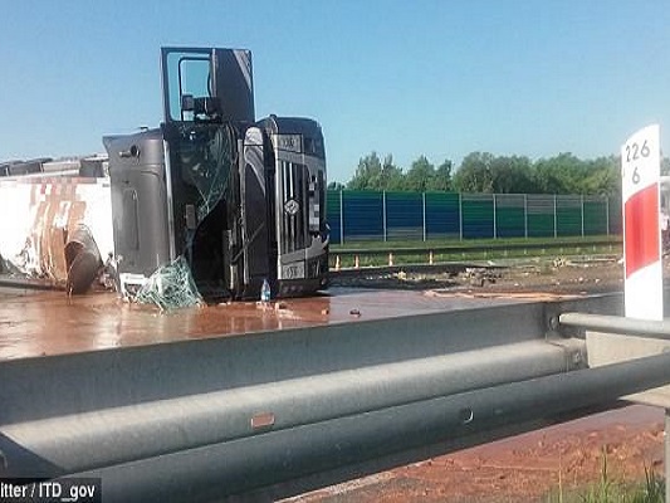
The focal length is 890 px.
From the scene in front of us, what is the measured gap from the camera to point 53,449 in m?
2.37

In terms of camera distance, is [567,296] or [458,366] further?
[567,296]

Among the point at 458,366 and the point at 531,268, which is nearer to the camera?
the point at 458,366

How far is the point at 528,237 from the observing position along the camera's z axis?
49.8m

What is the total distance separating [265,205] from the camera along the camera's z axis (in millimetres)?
5892

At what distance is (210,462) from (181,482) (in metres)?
0.07

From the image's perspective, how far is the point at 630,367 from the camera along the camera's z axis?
2672mm

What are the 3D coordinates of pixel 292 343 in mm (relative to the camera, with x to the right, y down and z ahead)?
(-148, 320, 3092)

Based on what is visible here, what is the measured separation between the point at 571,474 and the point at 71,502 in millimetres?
5523

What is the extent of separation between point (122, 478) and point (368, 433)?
0.56m

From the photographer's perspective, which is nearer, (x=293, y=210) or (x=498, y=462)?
(x=293, y=210)

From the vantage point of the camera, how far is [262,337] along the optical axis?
3.01 metres

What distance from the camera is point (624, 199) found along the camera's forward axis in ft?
12.3

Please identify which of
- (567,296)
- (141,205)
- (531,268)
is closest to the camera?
(567,296)

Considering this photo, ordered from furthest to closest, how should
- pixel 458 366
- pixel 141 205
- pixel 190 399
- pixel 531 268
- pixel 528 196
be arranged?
pixel 528 196 > pixel 531 268 > pixel 141 205 > pixel 458 366 > pixel 190 399

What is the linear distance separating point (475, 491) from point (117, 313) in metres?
2.93

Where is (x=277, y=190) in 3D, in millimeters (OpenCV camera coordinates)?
(-386, -407, 5946)

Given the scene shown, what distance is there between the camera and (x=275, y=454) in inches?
69.6

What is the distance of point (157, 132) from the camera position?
5838mm

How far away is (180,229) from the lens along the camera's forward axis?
18.7 feet

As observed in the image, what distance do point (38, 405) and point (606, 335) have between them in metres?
2.46

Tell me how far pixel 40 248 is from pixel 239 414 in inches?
261

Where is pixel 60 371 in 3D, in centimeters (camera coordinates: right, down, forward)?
(-78, 34, 254)
